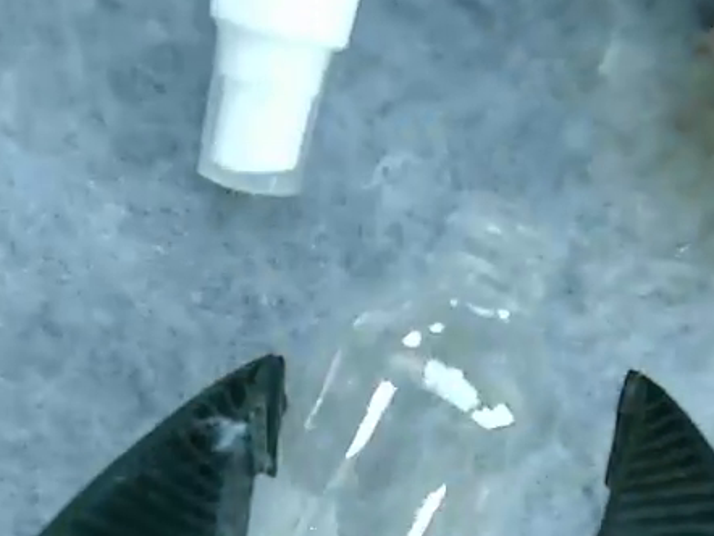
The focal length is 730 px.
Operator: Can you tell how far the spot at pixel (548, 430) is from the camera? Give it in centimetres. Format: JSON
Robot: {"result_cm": 14.0}
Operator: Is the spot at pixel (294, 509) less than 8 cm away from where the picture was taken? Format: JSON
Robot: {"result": false}
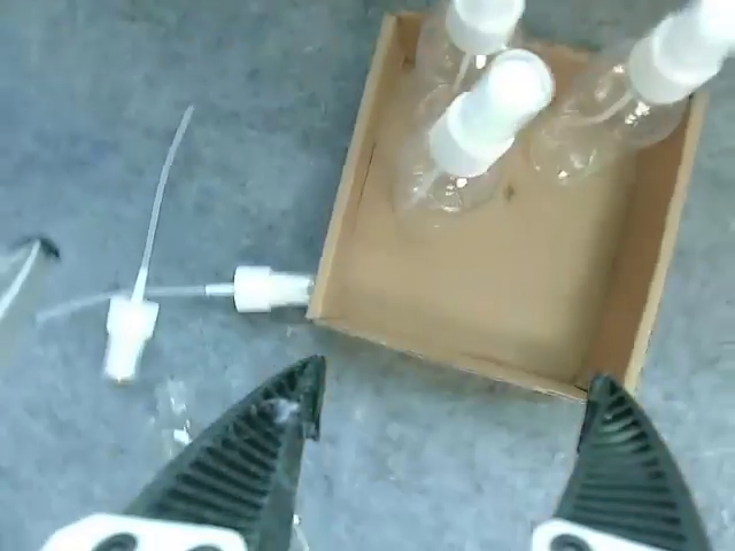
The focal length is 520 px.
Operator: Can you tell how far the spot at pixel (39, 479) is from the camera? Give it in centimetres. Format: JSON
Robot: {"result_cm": 27.7}
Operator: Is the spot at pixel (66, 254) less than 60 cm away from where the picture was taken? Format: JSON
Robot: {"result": true}
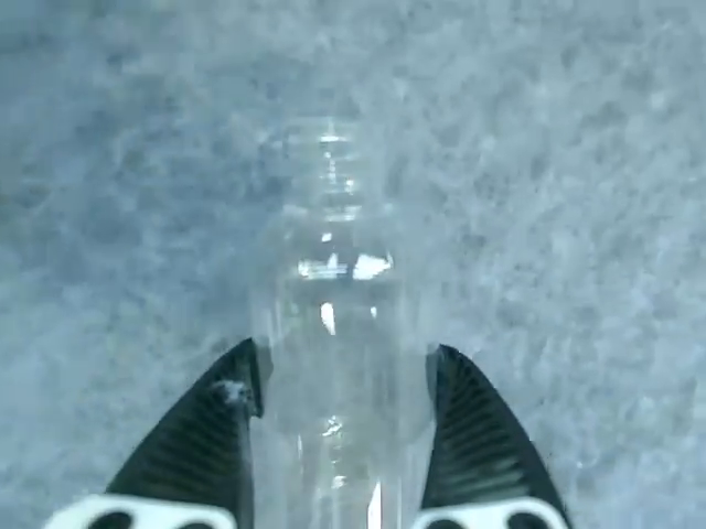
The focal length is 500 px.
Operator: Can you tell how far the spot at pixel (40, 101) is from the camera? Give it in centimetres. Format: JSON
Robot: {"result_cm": 11.7}
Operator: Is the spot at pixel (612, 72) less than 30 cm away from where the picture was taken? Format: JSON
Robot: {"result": true}
